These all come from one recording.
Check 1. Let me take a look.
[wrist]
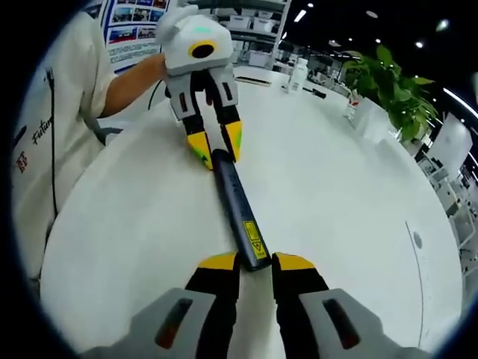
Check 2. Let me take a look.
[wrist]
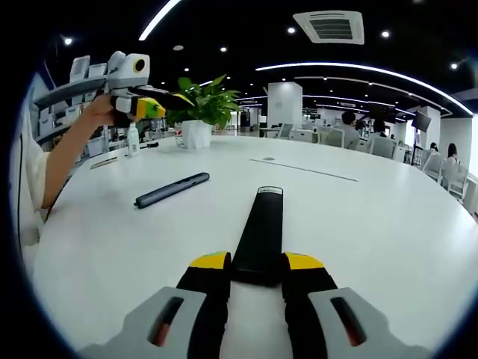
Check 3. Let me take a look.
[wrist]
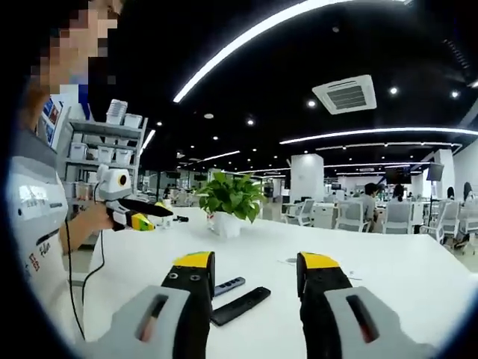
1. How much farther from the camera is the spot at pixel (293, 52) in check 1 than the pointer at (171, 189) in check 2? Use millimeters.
3553
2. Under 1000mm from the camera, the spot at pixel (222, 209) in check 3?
yes
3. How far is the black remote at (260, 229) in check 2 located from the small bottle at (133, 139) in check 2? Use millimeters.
767
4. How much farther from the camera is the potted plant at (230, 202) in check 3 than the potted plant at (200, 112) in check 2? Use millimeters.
157
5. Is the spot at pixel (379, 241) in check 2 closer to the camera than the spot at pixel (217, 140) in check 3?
yes
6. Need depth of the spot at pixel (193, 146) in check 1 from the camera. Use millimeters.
166
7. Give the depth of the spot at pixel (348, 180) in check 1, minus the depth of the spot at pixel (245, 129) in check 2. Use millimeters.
-5112
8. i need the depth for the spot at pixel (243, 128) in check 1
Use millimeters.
275
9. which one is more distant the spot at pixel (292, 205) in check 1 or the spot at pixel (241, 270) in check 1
spot at pixel (292, 205) in check 1
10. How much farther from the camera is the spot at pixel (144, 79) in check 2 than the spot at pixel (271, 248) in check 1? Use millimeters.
59
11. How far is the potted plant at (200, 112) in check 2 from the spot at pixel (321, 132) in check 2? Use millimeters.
2424
